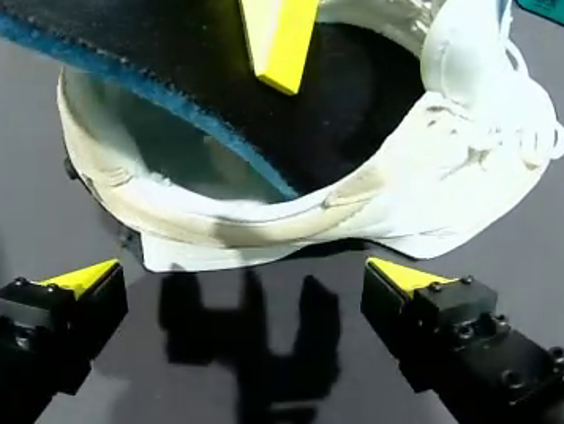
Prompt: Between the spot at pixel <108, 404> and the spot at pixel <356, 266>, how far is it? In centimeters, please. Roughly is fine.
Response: I'd say 17 cm.

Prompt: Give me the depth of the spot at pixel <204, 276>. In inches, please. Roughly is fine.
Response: Looks like 7 in.

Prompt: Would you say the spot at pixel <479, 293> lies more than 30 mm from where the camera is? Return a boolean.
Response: true

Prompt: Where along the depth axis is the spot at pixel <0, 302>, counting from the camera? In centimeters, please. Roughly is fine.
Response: Around 6 cm.

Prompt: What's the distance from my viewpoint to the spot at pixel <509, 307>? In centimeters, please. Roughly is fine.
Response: It's 19 cm away.

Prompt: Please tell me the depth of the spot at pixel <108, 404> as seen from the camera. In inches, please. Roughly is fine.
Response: It's about 6 in away.

